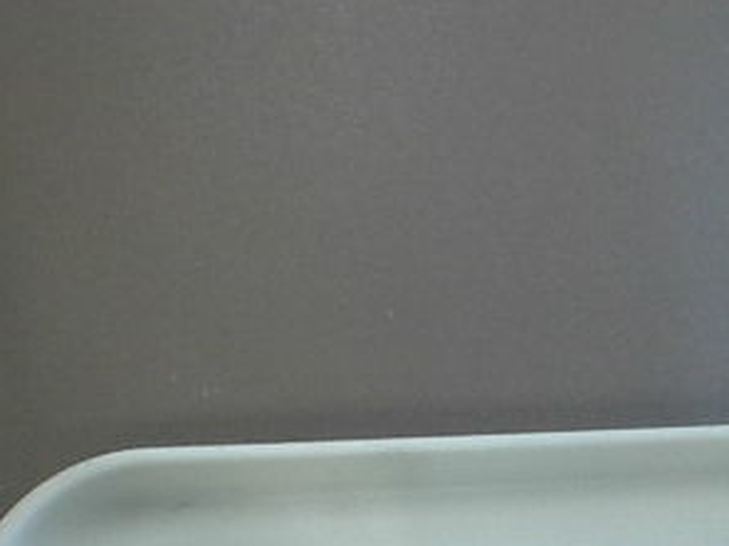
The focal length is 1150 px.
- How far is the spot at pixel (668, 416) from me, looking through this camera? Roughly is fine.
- 25cm.
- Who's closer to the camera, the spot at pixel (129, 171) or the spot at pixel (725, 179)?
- The spot at pixel (129, 171).
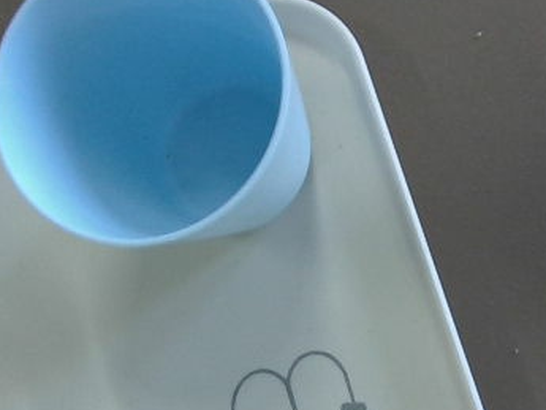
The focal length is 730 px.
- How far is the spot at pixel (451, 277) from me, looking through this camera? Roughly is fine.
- 24cm.
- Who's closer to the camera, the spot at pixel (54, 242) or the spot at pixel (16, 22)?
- The spot at pixel (16, 22).
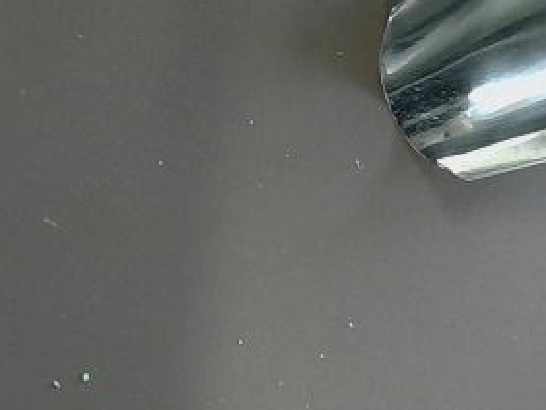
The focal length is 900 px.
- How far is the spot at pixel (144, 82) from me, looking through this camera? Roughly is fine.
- 35cm.
